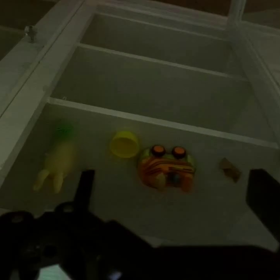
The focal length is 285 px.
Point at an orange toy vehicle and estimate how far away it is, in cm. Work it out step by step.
Position in the image: (166, 167)
Opposite edges: (136, 165), (194, 170)
Size in the image = sqrt((194 - 136)**2 + (170 - 165)**2) = 58 px
True size ~ 12.1 cm
Depth = focal length * true size / size in the image = 285 * 12.1 / 58 = 59.5 cm
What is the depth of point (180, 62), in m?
1.081
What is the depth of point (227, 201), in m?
0.687
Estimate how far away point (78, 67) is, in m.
0.826
